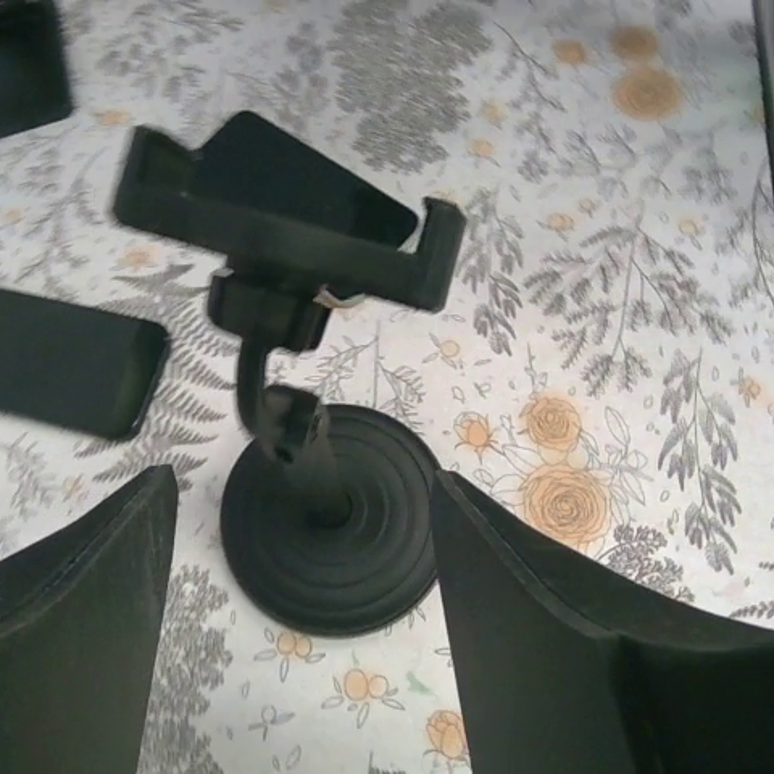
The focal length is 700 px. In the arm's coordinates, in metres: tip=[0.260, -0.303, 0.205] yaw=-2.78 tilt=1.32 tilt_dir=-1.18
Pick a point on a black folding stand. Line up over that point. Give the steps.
Black folding stand: at (362, 511)
Going straight down, the gripper lands at: (365, 606)
Gap right in the picture ≈ 0.000 m
Gap up in the picture ≈ 0.043 m
Picture right, in the arm's axes = (cos(yaw), sin(yaw)) = (cos(-2.78), sin(-2.78)) = (-0.935, -0.354)
Picture up, in the arm's axes = (-sin(yaw), cos(yaw)) = (0.354, -0.935)
Move = gap right · picture right + gap up · picture up = 0.000 · (-0.935, -0.354) + 0.043 · (0.354, -0.935) = (0.015, -0.040) m
Target = tip + move = (0.260, -0.303) + (0.015, -0.040) = (0.275, -0.343) m
Length of the move = √(0.015² + (-0.040)²) = 0.043 m
Lined up already (within 0.02 m)? 0.043 ≥ 0.02, so no
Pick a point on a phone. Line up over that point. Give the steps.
Phone: at (39, 358)
Going straight down, the gripper lands at: (365, 606)
Gap right in the picture ≈ -0.179 m
Gap up in the picture ≈ 0.137 m
Picture right, in the arm's axes = (cos(yaw), sin(yaw)) = (cos(-2.78), sin(-2.78)) = (-0.935, -0.354)
Picture up, in the arm's axes = (-sin(yaw), cos(yaw)) = (0.354, -0.935)
Move = gap right · picture right + gap up · picture up = -0.179 · (-0.935, -0.354) + 0.137 · (0.354, -0.935) = (0.216, -0.065) m
Target = tip + move = (0.260, -0.303) + (0.216, -0.065) = (0.476, -0.368) m
Length of the move = √(0.216² + (-0.065)²) = 0.226 m
Lined up already (within 0.02 m)? 0.226 ≥ 0.02, so no
